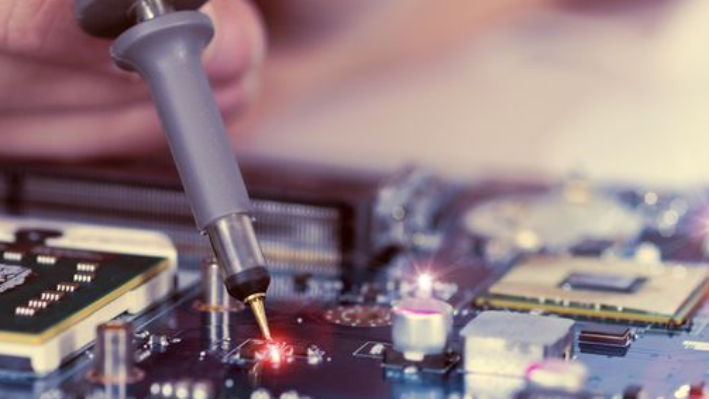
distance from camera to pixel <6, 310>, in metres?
0.256
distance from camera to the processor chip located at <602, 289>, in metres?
0.278
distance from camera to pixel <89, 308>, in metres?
0.259
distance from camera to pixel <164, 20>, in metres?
0.269
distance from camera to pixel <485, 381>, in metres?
0.249
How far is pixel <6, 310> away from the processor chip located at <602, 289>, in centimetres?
6.8
